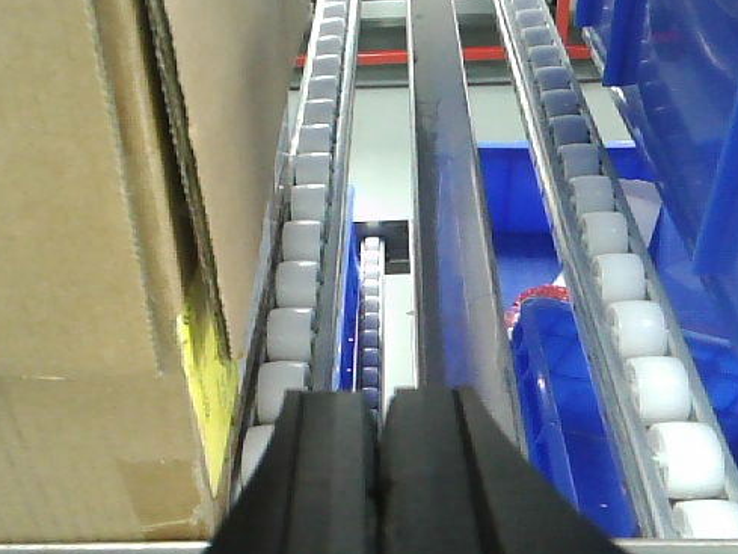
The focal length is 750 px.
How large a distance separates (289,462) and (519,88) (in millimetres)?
471

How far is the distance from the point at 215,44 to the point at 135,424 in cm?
12.2

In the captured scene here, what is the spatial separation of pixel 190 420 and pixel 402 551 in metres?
0.167

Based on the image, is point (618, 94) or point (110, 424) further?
point (618, 94)

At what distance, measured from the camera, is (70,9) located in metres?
0.160

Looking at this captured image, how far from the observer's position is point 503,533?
0.076 meters

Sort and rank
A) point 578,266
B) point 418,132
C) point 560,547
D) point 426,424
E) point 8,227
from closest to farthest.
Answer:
point 560,547 → point 426,424 → point 8,227 → point 578,266 → point 418,132

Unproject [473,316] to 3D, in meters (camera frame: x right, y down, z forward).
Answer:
(0.049, 0.018, 0.351)

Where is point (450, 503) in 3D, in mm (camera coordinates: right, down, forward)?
(9, 25, 85)

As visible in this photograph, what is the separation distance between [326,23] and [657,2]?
0.322m

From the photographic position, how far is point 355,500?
8.5 centimetres

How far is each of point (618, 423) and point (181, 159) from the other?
22.2 centimetres

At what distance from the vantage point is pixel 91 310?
202mm

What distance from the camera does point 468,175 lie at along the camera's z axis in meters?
0.439

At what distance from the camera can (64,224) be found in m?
0.187

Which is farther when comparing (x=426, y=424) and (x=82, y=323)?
(x=82, y=323)

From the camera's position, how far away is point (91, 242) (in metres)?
0.190

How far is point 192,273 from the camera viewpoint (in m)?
0.221

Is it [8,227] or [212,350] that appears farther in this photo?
[212,350]

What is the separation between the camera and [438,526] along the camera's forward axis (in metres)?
0.082

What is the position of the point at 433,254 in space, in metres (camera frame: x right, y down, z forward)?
(0.034, -0.012, 0.387)

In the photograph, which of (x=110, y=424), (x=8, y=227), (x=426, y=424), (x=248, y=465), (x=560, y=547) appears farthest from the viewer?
(x=248, y=465)

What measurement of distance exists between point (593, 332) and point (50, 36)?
273mm
